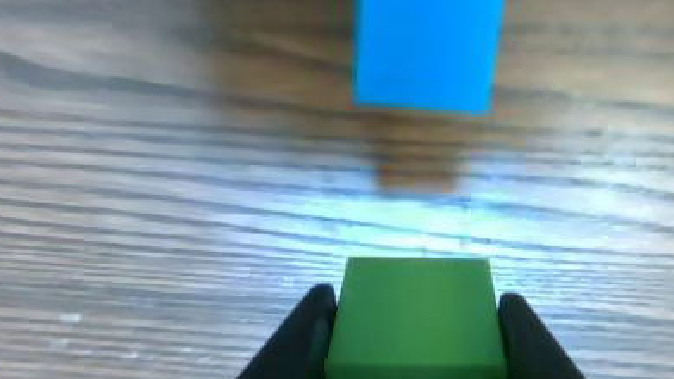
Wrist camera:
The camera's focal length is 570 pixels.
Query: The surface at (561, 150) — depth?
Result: 134 mm
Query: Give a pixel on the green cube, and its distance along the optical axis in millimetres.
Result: (416, 362), 81 mm
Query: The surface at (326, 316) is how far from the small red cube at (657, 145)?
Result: small red cube not visible
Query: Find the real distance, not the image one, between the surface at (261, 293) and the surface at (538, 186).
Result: 82 mm
